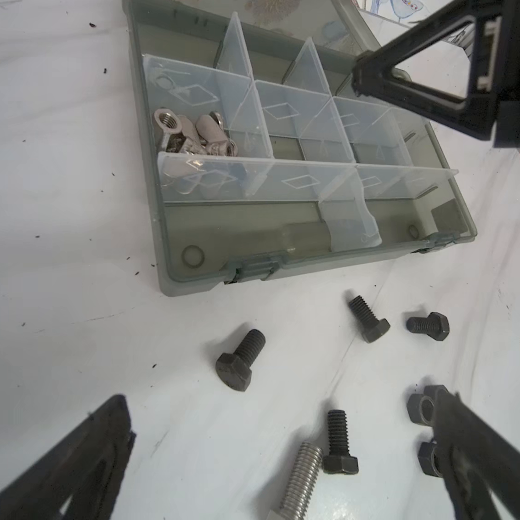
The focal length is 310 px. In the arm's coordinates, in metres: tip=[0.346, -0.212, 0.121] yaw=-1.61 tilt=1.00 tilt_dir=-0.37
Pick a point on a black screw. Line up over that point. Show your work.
Black screw: pixel (234, 364)
Spot straight below the gripper: (194, 406)
Offset right in the image ~ 0.016 m
Offset up in the image ~ 0.021 m
Image right, in the arm's axes = (cos(yaw), sin(yaw)) = (cos(-1.61), sin(-1.61)) = (-0.039, -0.999)
Image up, in the arm's axes = (-sin(yaw), cos(yaw)) = (0.999, -0.039)
Move = offset right * image right + offset up * image up = 0.016 * (-0.039, -0.999) + 0.021 * (0.999, -0.039) = (0.020, -0.017) m
Target = tip + move = (0.346, -0.212) + (0.020, -0.017) = (0.366, -0.229) m
Distance to move = sqrt(0.020**2 + (-0.017)**2) = 0.026 m
Lined up before the move (within 0.02 m)? 0.026 >= 0.02, so no
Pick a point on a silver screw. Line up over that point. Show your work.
Silver screw: pixel (307, 463)
Spot straight below the gripper: (194, 406)
Offset right in the image ~ 0.069 m
Offset up in the image ~ -0.030 m
Image right, in the arm's axes = (cos(yaw), sin(yaw)) = (cos(-1.61), sin(-1.61)) = (-0.039, -0.999)
Image up, in the arm's axes = (-sin(yaw), cos(yaw)) = (0.999, -0.039)
Move = offset right * image right + offset up * image up = 0.069 * (-0.039, -0.999) + (-0.030) * (0.999, -0.039) = (-0.033, -0.068) m
Target = tip + move = (0.346, -0.212) + (-0.033, -0.068) = (0.313, -0.280) m
Distance to move = sqrt((-0.033)**2 + (-0.068)**2) = 0.076 m
Lined up before the move (within 0.02 m)? 0.076 >= 0.02, so no
